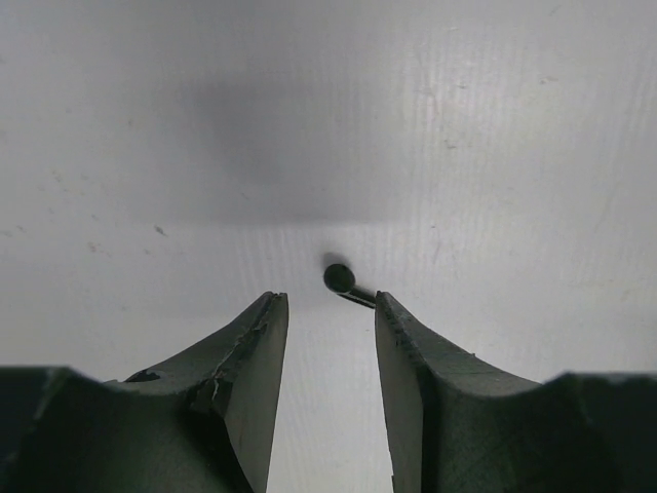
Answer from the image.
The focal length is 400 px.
Input: distance from camera to the spot at <539, 103>?
A. 8.8 inches
B. 6.3 inches
Output: B
Input: What's the z-distance of the spot at <119, 315> from the camera?
A. 8.1 inches
B. 30.9 inches
C. 15.9 inches
D. 60.3 inches
Output: A
Input: If I'm looking through this camera, how far away is the spot at <477, 248>?
A. 3.6 inches
B. 7.4 inches
Output: B
Input: depth from camera for the spot at <13, 225>
A. 13.9 inches
B. 51.0 inches
C. 7.3 inches
D. 26.7 inches
Output: C
Input: I'd like the distance from the camera to the spot at <625, 61>.
A. 6.0 inches
B. 4.2 inches
C. 8.5 inches
D. 3.0 inches
Output: A
Input: What distance is the spot at <401, 281> from the camera at?
A. 7.7 inches
B. 4.2 inches
C. 14.1 inches
D. 2.3 inches
Output: A
